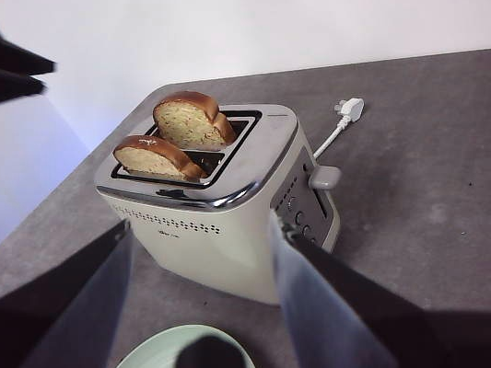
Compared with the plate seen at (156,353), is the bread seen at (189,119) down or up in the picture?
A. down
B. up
B
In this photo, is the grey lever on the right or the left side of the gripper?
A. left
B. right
B
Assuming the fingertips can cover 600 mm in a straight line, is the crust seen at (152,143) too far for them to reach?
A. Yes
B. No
B
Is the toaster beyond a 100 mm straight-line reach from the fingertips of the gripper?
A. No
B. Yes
B
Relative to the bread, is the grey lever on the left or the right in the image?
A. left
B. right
B
